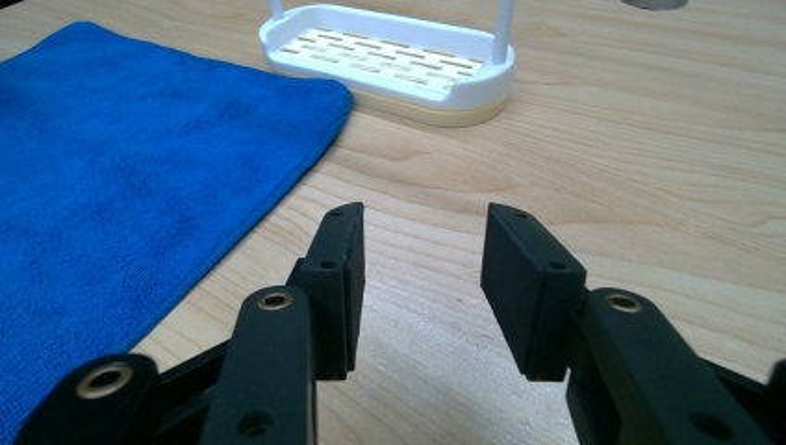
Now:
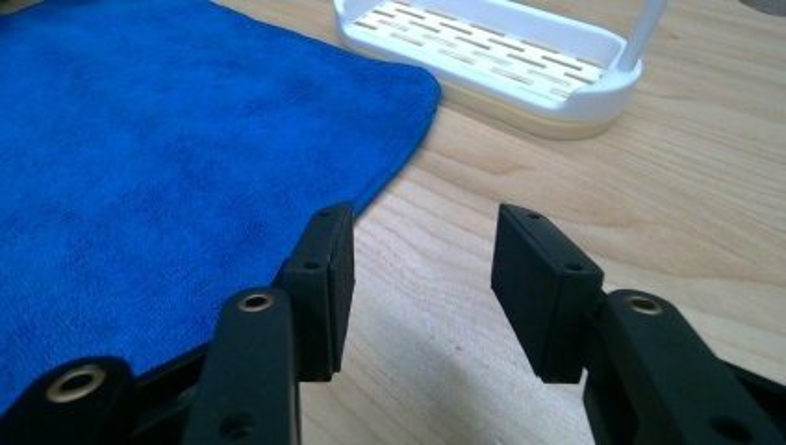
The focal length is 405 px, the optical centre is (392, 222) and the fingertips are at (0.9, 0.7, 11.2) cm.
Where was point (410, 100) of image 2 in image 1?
[322, 107]
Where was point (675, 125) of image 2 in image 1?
[556, 105]
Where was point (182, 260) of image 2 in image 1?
[123, 254]
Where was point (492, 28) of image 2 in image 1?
[399, 42]
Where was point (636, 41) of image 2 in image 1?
[500, 36]
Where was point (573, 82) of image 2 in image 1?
[464, 78]
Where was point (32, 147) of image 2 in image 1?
out of view
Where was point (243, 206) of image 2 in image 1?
[176, 206]
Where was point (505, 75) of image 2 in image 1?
[406, 78]
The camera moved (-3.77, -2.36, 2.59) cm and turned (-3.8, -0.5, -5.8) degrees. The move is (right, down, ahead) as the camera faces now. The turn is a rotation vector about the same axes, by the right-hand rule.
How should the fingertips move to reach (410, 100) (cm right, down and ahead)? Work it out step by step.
In image 1: (322, 107)
Lens distortion: small
With the camera's turn undone = (322, 107) rotated by (3.8, 0.5, 5.8) degrees = (338, 71)
Parallax in x = 338 - 410 = -72 px
Pixels from centre = 338 - 392 = -54 px
Depth = (focal length · move right - pixels from centre · move ahead) / parallax = (405 · (-3.77) - (-54) · 2.59) / (-72) = (-1526.85 - (-139.86)) / (-72) = -1386.99 / (-72) = 19.3 cm
Right of the camera = (x - centre x) · depth / focal length = (410 - 392) · 19.3 / 405 = 0.9 cm
Down from the camera = (y - centre y) · depth / focal length = (100 - 222) · 19.3 / 405 = -5.8 cm
From the fingertips = (right, down, depth) - fingertips = (0.9, -5.8, 19.3) - (0.9, 0.7, 11.2) = (0.0, -6.5, 8.1) cm
Between the fingers? no
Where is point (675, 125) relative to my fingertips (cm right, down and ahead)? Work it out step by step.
In image 1: (556, 105)
Lens distortion: small
With the camera's turn undone = (556, 105) rotated by (3.8, 0.5, 5.8) degrees = (576, 93)
Parallax in x = 576 - 675 = -99 px
Pixels from centre = 576 - 392 = 184 px
Depth = (focal length · move right - pixels from centre · move ahead) / parallax = (405 · (-3.77) - 184 · 2.59) / (-99) = (-1526.85 - 476.56) / (-99) = -2003.41 / (-99) = 20.2 cm
Right of the camera ≈ 14.3 cm
Down from the camera ≈ -4.9 cm
From the fingertips = (right, down, depth) - fingertips = (14.3, -4.9, 20.2) - (0.9, 0.7, 11.2) = (13.4, -5.6, 9.0) cm
Between the fingers? no
